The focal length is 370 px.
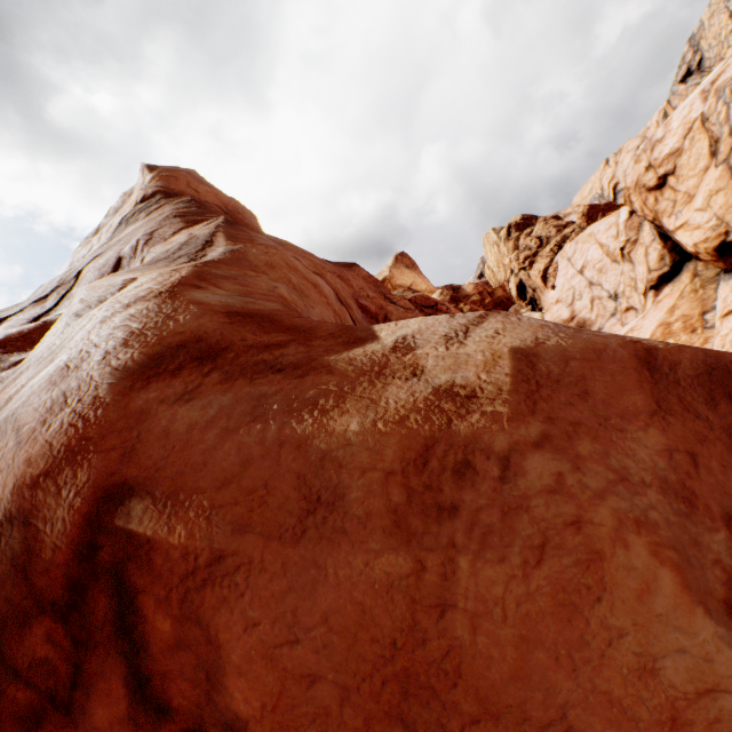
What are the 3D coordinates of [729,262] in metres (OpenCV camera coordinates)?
(16.91, -4.82, 17.05)

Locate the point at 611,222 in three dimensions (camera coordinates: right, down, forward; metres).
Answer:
(22.29, -13.04, 33.25)

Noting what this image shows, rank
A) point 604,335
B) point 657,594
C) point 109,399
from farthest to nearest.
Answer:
point 604,335 → point 109,399 → point 657,594

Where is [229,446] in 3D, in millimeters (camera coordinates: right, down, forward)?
(-974, 575, 2609)

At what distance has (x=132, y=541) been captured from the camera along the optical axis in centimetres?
243

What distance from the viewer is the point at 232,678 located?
2.19 meters

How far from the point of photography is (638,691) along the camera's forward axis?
5.81 ft

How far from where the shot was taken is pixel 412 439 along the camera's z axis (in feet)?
7.92

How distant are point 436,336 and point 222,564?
7.84ft

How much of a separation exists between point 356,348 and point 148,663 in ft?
8.69

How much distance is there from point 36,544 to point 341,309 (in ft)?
17.6

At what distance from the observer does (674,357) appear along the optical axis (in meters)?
2.87

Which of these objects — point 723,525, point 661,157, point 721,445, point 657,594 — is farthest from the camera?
point 661,157

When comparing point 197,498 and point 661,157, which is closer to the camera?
point 197,498

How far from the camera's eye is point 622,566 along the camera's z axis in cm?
194

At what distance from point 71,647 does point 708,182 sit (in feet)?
80.8

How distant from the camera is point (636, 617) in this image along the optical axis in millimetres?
1854

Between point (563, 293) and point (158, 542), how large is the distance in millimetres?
46532

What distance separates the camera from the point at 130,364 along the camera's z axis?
10.6 feet

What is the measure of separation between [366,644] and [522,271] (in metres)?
51.3

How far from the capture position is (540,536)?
2.04 meters

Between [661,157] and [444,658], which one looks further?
[661,157]
